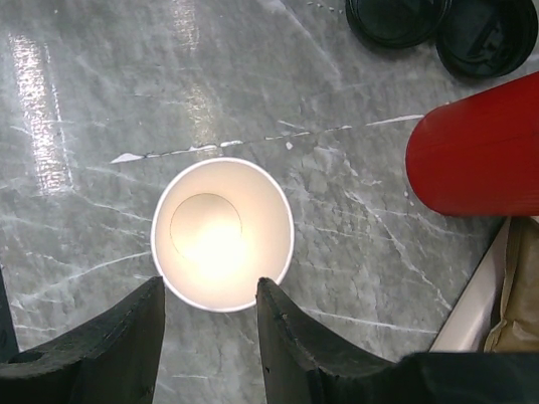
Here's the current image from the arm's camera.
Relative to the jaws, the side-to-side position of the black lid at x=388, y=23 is 14.6 cm to the right.
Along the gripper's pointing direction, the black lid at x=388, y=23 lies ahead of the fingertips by 28.2 cm.
